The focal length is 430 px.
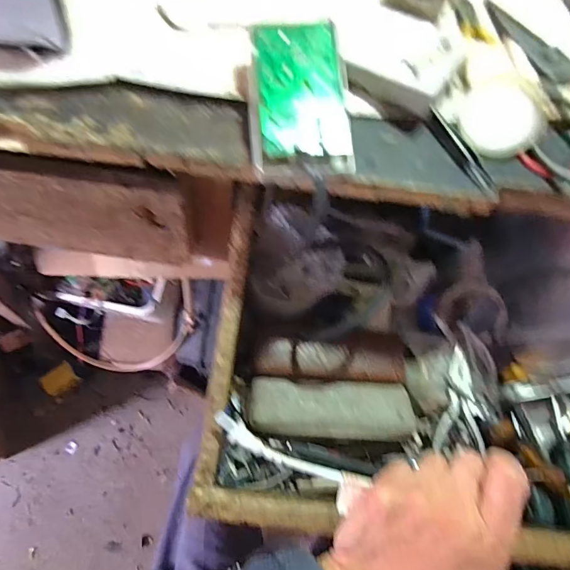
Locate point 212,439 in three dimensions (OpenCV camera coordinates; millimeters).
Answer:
(-55, 117, 306)

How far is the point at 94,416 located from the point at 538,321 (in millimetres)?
929

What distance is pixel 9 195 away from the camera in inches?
15.13

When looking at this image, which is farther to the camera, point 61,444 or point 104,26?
point 61,444

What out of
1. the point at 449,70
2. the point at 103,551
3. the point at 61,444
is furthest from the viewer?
the point at 61,444

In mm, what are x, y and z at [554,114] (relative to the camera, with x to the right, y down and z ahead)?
(192, -121, 347)

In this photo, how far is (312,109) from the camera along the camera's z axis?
297 millimetres

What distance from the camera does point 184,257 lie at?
46.3 centimetres

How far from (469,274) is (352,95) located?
0.219 metres

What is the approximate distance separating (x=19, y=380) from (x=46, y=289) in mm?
266

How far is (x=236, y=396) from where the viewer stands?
1.335 ft

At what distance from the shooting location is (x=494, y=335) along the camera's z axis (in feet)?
1.427

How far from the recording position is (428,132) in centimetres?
33.4

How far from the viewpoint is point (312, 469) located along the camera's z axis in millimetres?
302

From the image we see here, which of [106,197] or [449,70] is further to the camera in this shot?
[106,197]

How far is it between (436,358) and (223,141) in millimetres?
283

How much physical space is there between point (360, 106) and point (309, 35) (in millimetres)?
59

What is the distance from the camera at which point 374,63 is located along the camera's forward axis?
33.5 centimetres

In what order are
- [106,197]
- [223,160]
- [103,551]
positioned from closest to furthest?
[223,160]
[106,197]
[103,551]

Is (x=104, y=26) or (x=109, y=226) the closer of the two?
(x=104, y=26)

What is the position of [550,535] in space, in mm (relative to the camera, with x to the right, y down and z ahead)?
(187, 180, 307)

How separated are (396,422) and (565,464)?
0.160 meters

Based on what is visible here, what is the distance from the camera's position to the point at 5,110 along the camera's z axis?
0.967 feet
